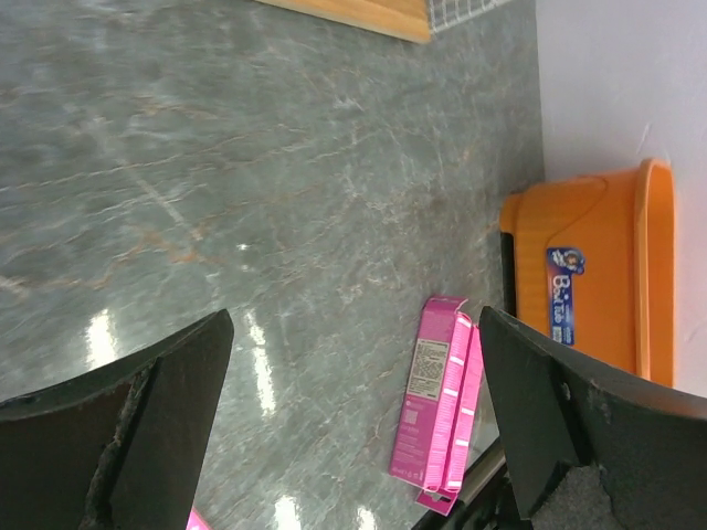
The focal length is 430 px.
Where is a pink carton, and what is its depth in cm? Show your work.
Location: (418, 463)
Edges: (414, 484), (453, 297)
Span in pixels = √((453 − 414)² + (484 − 297)²) = 191 px
Physical span ≈ 17.5 cm
Depth = focal length × physical span ÷ span in pixels = 430 × 17.5 ÷ 191 = 39.4 cm
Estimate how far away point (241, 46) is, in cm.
27.7
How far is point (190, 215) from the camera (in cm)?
25.3
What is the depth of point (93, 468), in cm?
7.2
